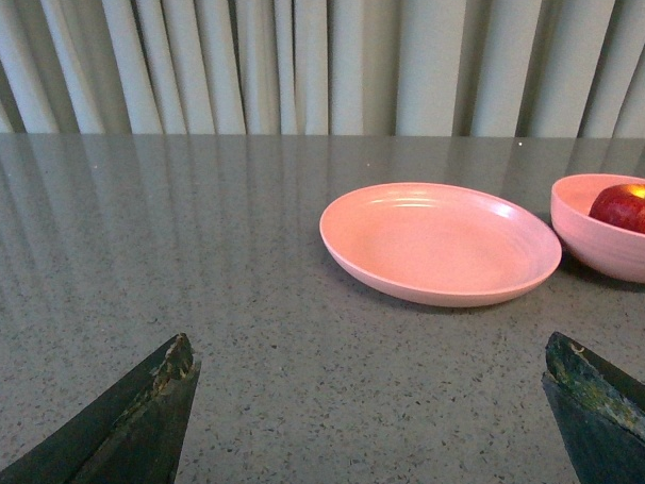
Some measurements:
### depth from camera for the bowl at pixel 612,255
30.4 centimeters.

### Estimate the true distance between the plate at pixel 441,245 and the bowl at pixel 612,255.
12.7 centimeters.

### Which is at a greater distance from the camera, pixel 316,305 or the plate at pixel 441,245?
The plate at pixel 441,245.

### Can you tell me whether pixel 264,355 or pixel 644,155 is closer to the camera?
Pixel 264,355.

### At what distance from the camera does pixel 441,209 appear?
42.8 centimeters.

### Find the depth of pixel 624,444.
7.5 centimeters.

